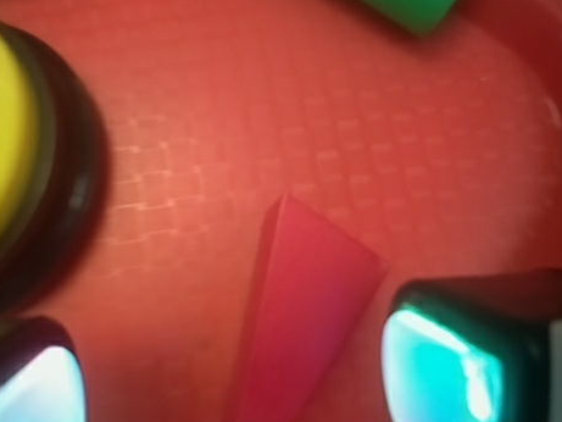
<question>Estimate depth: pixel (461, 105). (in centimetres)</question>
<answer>12.7 centimetres.</answer>
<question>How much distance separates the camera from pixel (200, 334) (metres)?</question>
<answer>0.105 metres.</answer>
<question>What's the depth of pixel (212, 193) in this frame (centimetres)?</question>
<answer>11.3 centimetres.</answer>
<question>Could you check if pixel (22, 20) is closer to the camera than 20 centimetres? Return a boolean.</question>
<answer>True</answer>
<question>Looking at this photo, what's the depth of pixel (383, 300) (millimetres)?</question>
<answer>113 millimetres.</answer>
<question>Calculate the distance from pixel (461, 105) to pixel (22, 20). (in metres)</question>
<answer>0.141 metres.</answer>
